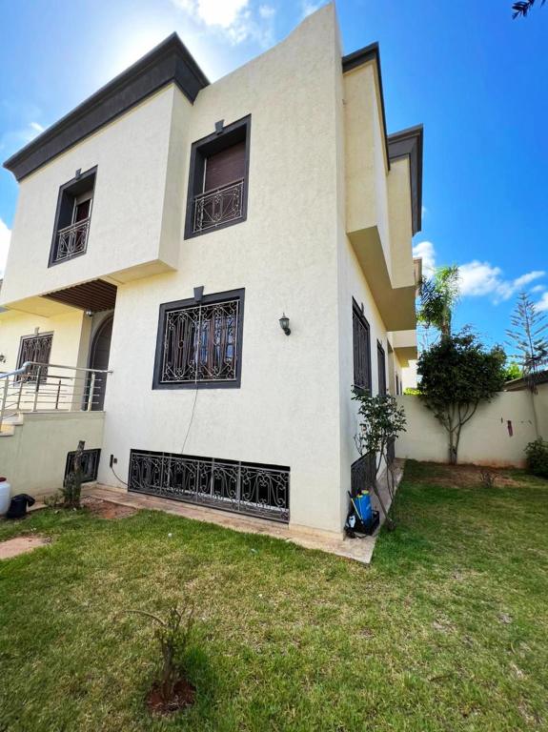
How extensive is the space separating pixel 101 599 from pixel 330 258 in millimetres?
4824

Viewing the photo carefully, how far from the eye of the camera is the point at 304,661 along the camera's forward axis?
6.85 ft

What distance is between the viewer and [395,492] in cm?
655

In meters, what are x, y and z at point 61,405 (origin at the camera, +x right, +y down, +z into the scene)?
(-6.24, 1.16, 8.91)

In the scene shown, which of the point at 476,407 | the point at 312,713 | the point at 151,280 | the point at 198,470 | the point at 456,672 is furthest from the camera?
the point at 476,407

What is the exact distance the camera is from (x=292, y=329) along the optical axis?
15.7 feet

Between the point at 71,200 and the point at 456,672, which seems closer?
the point at 456,672

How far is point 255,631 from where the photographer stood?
93.6 inches

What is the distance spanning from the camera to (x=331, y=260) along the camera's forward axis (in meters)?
4.61

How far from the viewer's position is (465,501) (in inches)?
237

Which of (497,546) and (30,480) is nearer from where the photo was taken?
(497,546)

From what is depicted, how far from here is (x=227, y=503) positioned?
512 cm

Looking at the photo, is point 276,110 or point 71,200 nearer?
point 276,110

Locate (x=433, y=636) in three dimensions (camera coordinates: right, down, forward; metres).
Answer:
(1.25, 2.12, 2.38)

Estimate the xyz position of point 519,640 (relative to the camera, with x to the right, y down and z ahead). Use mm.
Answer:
(1900, 2125, 2346)

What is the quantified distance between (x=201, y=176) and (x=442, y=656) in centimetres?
834

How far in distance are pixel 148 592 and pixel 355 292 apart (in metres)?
5.49

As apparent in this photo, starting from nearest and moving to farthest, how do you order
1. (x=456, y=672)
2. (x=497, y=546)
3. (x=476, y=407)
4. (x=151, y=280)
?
(x=456, y=672)
(x=497, y=546)
(x=151, y=280)
(x=476, y=407)

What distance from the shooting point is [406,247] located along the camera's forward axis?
7598 millimetres

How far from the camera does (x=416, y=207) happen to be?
9852 millimetres

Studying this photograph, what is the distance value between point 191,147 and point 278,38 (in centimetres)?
273

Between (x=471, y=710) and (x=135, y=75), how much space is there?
1094 centimetres

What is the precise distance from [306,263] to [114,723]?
4.95 meters
